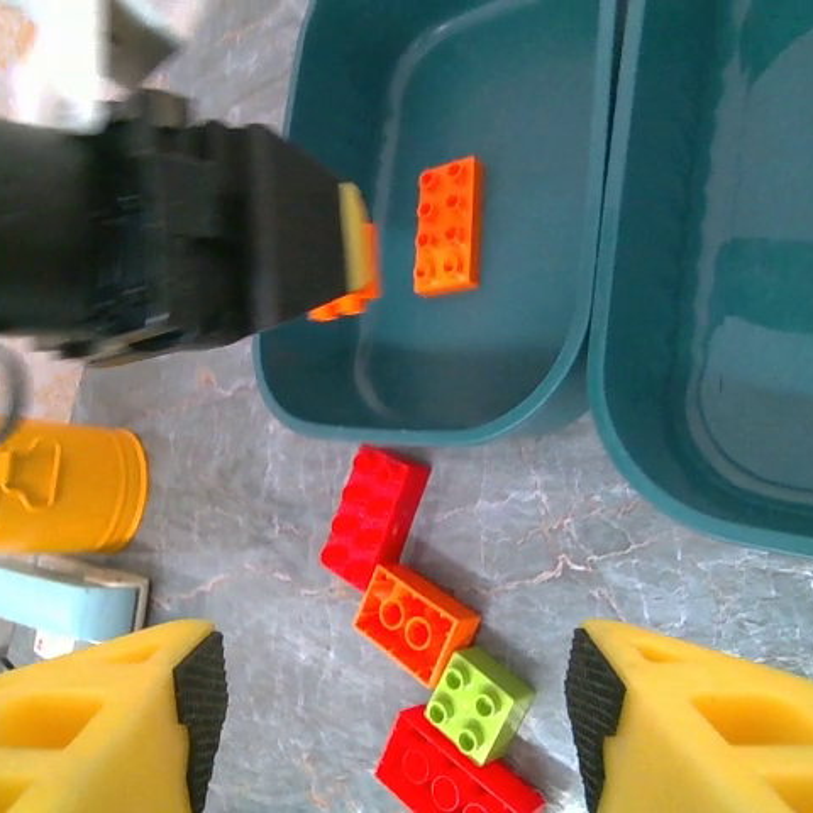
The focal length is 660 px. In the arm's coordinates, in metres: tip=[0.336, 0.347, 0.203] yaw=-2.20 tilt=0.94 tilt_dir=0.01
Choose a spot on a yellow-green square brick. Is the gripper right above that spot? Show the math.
Yellow-green square brick: pixel (478, 707)
Where the gripper would land: (725, 603)
Gap right in the image ≈ -0.089 m
Gap up in the image ≈ -0.040 m
Image right, in the arm's axes = (cos(yaw), sin(yaw)) = (cos(-2.20), sin(-2.20)) = (-0.589, -0.808)
Image up, in the arm's axes = (-sin(yaw), cos(yaw)) = (0.808, -0.589)
Move = gap right × image right + gap up × image up = -0.089 × (-0.589, -0.808) + (-0.040) × (0.808, -0.589) = (0.020, 0.095) m
New position = tip + move = (0.336, 0.347) + (0.020, 0.095) = (0.356, 0.442) m
Distance to move = √(0.020² + 0.095²) = 0.097 m
Lined up (within 0.02 m)? 0.097 ≥ 0.02, so no
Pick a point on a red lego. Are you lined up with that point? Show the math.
Red lego: pixel (425, 771)
Where the gripper would land: (725, 603)
Gap right in the image ≈ -0.115 m
Gap up in the image ≈ -0.068 m
Image right, in the arm's axes = (cos(yaw), sin(yaw)) = (cos(-2.20), sin(-2.20)) = (-0.589, -0.808)
Image up, in the arm's axes = (-sin(yaw), cos(yaw)) = (0.808, -0.589)
Move = gap right × image right + gap up × image up = -0.115 × (-0.589, -0.808) + (-0.068) × (0.808, -0.589) = (0.013, 0.133) m
New position = tip + move = (0.336, 0.347) + (0.013, 0.133) = (0.349, 0.480) m
Distance to move = √(0.013² + 0.133²) = 0.134 m
Lined up (within 0.02 m)? 0.134 ≥ 0.02, so no
